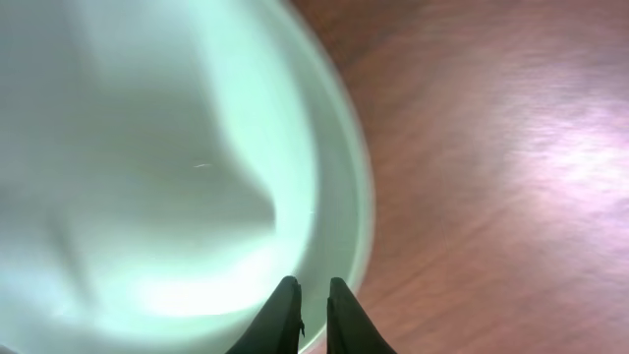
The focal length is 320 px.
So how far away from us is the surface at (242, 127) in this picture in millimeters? 109
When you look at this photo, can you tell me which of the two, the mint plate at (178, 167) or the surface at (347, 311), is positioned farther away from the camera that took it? mint plate at (178, 167)
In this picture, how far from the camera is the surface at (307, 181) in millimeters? 115
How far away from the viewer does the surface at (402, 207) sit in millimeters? 117
